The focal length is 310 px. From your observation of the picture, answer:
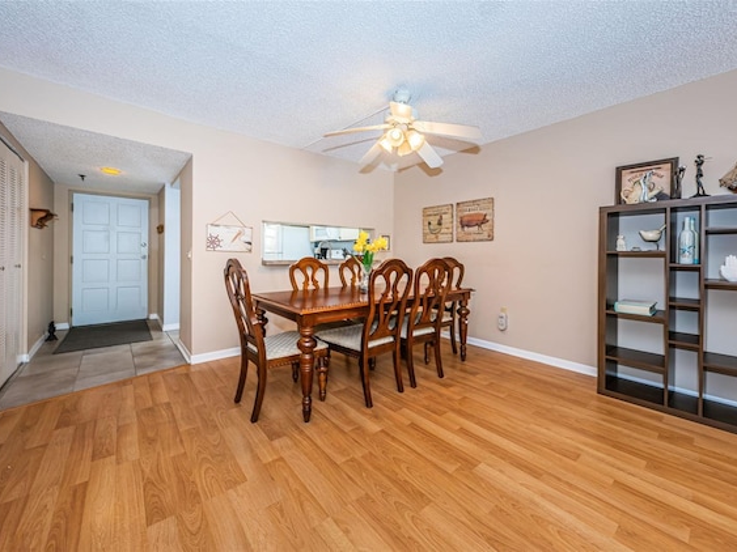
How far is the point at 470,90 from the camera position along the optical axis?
7.68 feet

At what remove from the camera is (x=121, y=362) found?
125 inches

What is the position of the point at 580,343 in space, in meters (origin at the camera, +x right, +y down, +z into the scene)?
(1.96, 0.62, 2.75)

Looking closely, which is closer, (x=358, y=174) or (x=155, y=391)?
(x=155, y=391)

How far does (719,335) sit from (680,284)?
404 mm

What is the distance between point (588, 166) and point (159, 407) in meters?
3.92

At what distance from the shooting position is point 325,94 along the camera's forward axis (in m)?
2.45

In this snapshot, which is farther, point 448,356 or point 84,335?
point 84,335

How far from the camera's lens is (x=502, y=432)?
185 cm

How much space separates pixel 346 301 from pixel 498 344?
81.5 inches

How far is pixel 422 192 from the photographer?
422 centimetres

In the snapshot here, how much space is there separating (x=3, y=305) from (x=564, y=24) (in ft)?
14.4

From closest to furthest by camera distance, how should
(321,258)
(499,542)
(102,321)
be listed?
(499,542) < (321,258) < (102,321)

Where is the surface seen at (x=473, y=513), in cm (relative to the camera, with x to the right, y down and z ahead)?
(44, 99, 128)

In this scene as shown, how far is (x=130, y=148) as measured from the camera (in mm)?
2951

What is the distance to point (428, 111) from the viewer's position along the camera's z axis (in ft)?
8.78

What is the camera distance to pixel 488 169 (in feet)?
11.2

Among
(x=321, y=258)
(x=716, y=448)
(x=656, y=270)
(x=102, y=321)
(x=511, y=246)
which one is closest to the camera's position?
(x=716, y=448)

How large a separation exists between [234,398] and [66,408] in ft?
3.58

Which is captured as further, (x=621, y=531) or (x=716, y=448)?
(x=716, y=448)

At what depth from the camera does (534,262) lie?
3.06 meters

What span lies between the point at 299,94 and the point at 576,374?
334 centimetres

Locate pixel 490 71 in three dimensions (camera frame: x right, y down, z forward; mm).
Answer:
(844, -1404, 2088)
